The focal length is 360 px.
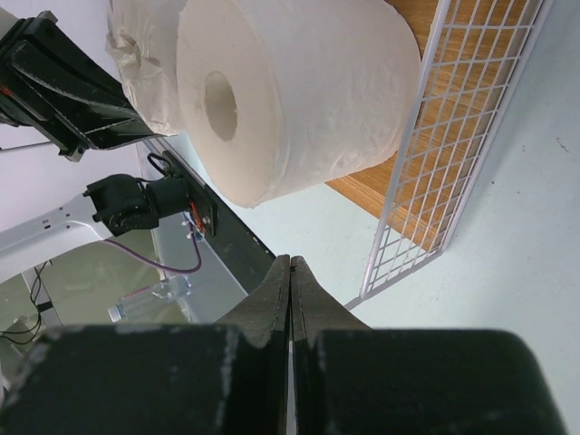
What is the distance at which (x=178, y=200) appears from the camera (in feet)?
1.971

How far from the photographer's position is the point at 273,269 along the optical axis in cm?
12.2

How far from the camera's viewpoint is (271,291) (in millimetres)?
100

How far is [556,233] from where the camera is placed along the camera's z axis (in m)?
0.179

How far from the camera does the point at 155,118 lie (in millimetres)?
257

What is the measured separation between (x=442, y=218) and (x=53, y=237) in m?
0.528

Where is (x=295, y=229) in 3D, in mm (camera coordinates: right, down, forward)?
(2, 10, 386)

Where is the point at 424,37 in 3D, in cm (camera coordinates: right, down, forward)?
(7.3, -10.2, 19.6)

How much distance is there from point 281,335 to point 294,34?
13.4cm

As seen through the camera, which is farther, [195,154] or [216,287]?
[216,287]

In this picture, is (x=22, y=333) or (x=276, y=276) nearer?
(x=276, y=276)

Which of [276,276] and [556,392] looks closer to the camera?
[276,276]

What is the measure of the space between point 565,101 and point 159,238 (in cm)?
94.1

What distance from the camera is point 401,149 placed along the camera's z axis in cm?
13.1

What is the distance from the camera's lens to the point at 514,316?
8.37 inches

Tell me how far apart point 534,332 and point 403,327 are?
4.15 inches

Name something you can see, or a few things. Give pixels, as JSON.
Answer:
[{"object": "wire", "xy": [426, 181]}]

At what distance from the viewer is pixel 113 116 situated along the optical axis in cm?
32.0
